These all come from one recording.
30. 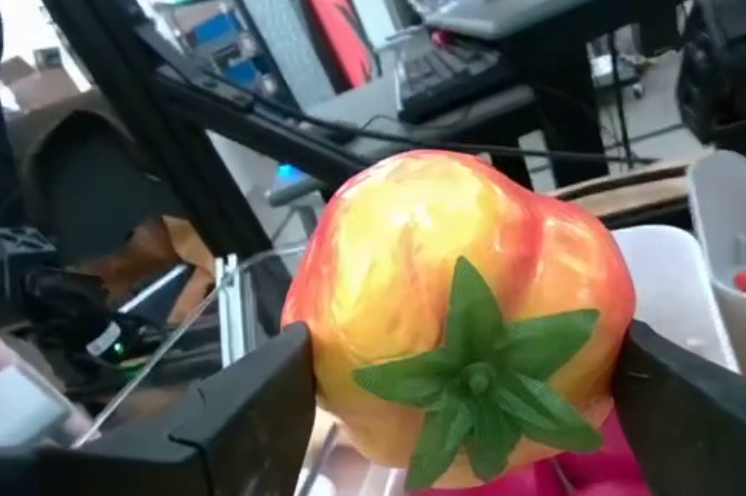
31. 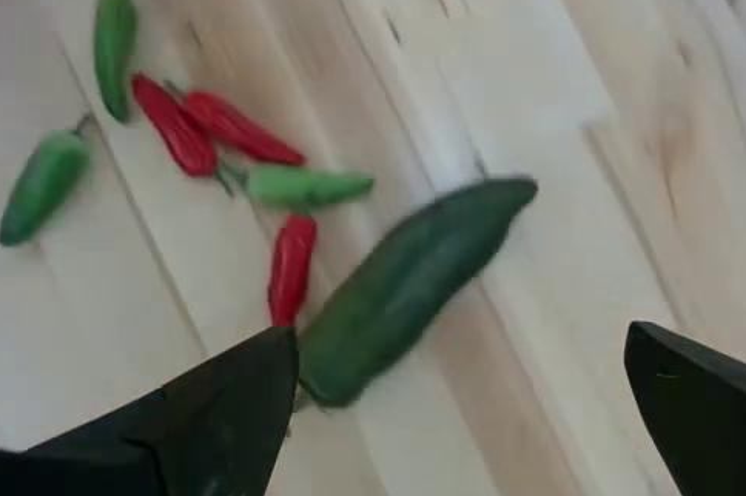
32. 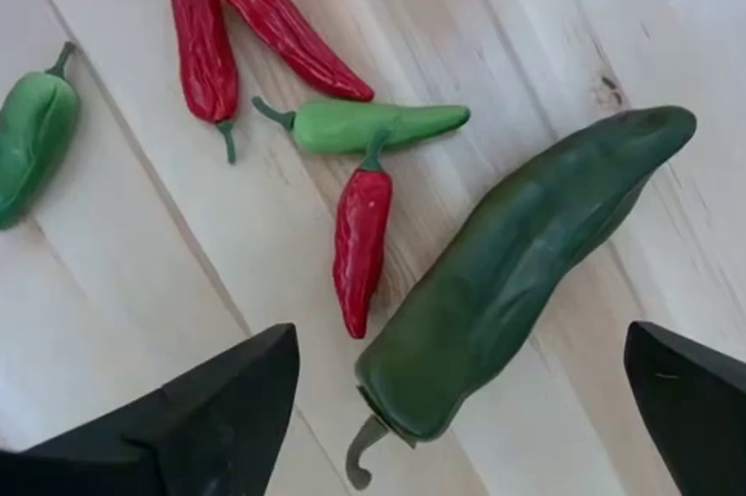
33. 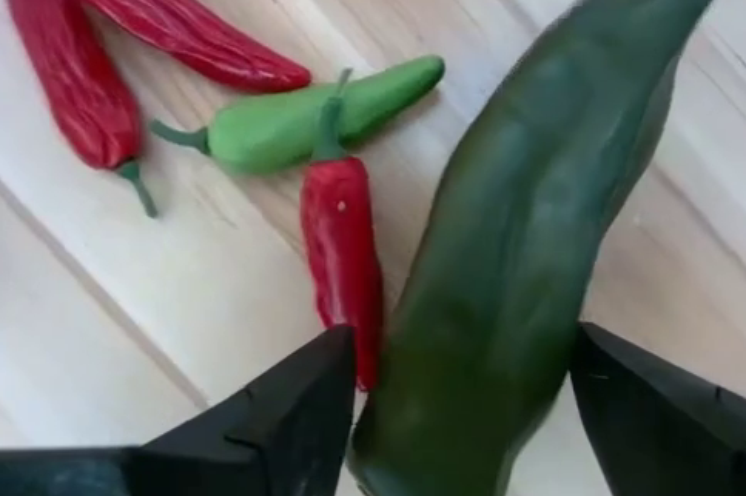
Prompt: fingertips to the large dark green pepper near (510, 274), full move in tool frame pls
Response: 0.006 meters right, 0.023 meters up and 0.014 meters back to get there.

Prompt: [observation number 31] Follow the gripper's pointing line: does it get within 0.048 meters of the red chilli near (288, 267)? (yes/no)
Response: No

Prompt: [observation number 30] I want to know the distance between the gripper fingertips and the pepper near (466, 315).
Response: Approximately 0.025 meters.

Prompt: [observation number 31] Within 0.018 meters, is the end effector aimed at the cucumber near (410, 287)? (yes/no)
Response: No

